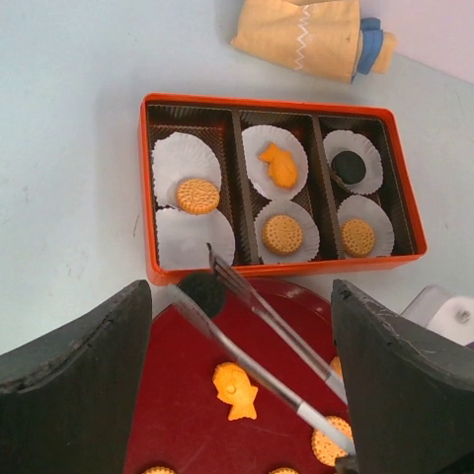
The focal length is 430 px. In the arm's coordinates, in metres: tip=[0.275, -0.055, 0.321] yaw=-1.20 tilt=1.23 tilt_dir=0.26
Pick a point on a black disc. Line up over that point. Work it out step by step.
Black disc: pixel (350, 168)
Spot straight below the gripper: (153, 353)
Offset right in the picture: about 0.234 m
Offset up in the picture: about 0.236 m
Picture right, in the arm's axes = (cos(yaw), sin(yaw)) = (cos(-1.20), sin(-1.20)) = (0.362, -0.932)
Picture up, in the arm's axes = (-sin(yaw), cos(yaw)) = (0.932, 0.362)
Move = offset right * picture right + offset up * picture up = 0.234 * (0.362, -0.932) + 0.236 * (0.932, 0.362) = (0.305, -0.133) m
New position = tip + move = (0.275, -0.055) + (0.305, -0.133) = (0.580, -0.188) m
Length of the move = sqrt(0.305^2 + (-0.133)^2) = 0.333 m
Lined up before moving (within 0.02 m)? 0.333 >= 0.02, so no
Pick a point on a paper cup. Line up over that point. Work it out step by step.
Paper cup: pixel (193, 240)
Spot straight below the gripper: (153, 353)
Offset right in the picture: about 0.034 m
Offset up in the picture: about 0.121 m
Picture right, in the arm's axes = (cos(yaw), sin(yaw)) = (cos(-1.20), sin(-1.20)) = (0.362, -0.932)
Picture up, in the arm's axes = (-sin(yaw), cos(yaw)) = (0.932, 0.362)
Move = offset right * picture right + offset up * picture up = 0.034 * (0.362, -0.932) + 0.121 * (0.932, 0.362) = (0.125, 0.012) m
New position = tip + move = (0.275, -0.055) + (0.125, 0.012) = (0.400, -0.043) m
Length of the move = sqrt(0.125^2 + 0.012^2) = 0.126 m
Lined up before moving (within 0.02 m)? 0.126 >= 0.02, so no
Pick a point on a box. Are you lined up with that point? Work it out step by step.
Box: pixel (279, 270)
Spot straight below the gripper: (153, 353)
Offset right in the picture: about 0.118 m
Offset up in the picture: about 0.083 m
Picture right, in the arm's axes = (cos(yaw), sin(yaw)) = (cos(-1.20), sin(-1.20)) = (0.362, -0.932)
Picture up, in the arm's axes = (-sin(yaw), cos(yaw)) = (0.932, 0.362)
Move = offset right * picture right + offset up * picture up = 0.118 * (0.362, -0.932) + 0.083 * (0.932, 0.362) = (0.120, -0.080) m
New position = tip + move = (0.275, -0.055) + (0.120, -0.080) = (0.395, -0.135) m
Length of the move = sqrt(0.120^2 + (-0.080)^2) = 0.144 m
Lined up (within 0.02 m)? 0.144 >= 0.02, so no
